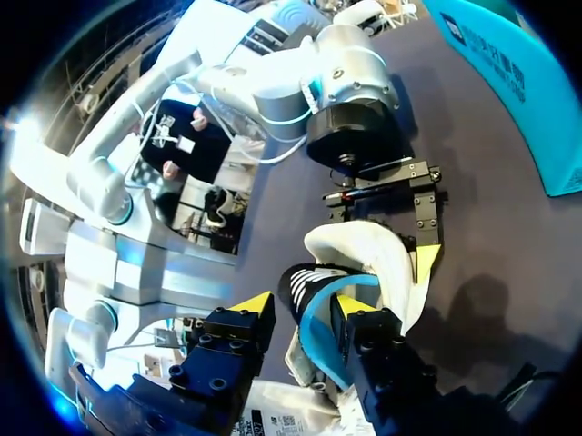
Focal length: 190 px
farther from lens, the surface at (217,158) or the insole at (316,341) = The surface at (217,158)
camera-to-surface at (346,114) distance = 12.3 cm
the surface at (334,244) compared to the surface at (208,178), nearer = The surface at (334,244)
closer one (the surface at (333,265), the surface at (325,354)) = The surface at (325,354)
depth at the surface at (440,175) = 13.3 cm
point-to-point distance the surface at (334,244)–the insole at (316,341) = 6.3 cm
